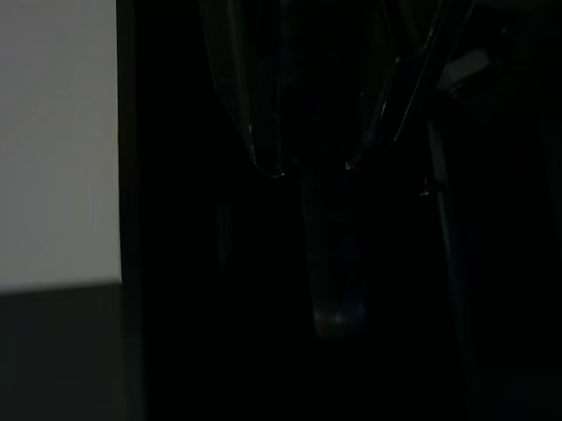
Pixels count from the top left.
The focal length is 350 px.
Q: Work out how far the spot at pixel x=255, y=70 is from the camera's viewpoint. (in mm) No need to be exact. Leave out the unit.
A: 63
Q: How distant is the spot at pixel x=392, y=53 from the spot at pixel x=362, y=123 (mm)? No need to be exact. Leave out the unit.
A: 18
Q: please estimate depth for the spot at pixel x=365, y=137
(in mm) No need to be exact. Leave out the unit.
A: 78
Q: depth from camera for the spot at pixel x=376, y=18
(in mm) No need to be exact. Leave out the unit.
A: 65
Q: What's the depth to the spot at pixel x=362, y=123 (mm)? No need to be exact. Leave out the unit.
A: 78
